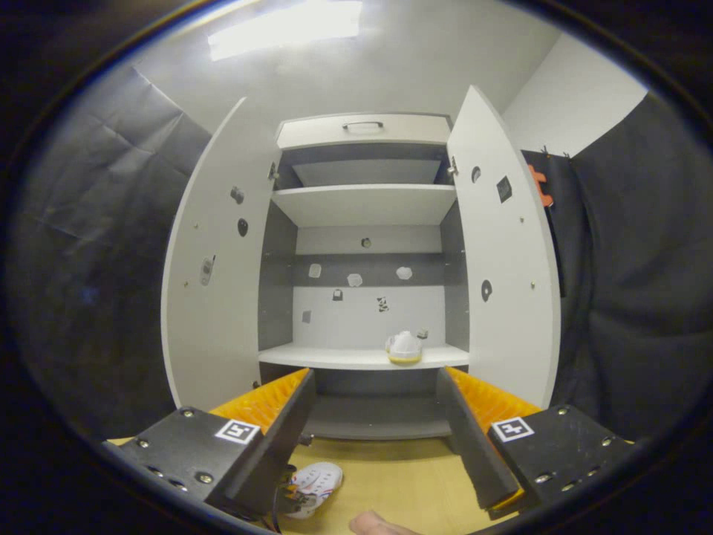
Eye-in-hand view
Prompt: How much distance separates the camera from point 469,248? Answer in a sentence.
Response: Point 469,248 sits about 0.464 meters away.

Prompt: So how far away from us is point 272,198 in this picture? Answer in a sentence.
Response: It's 0.597 meters away.

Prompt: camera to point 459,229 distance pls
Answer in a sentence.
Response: It's about 0.552 meters away.

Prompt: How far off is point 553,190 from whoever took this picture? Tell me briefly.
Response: About 0.812 meters from the camera.

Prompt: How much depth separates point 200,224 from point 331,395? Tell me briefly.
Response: Around 0.353 meters, I think.

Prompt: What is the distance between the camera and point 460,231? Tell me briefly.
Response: Roughly 0.537 meters from the viewpoint.

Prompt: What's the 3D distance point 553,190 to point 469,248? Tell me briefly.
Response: Around 0.893 meters, point to point.

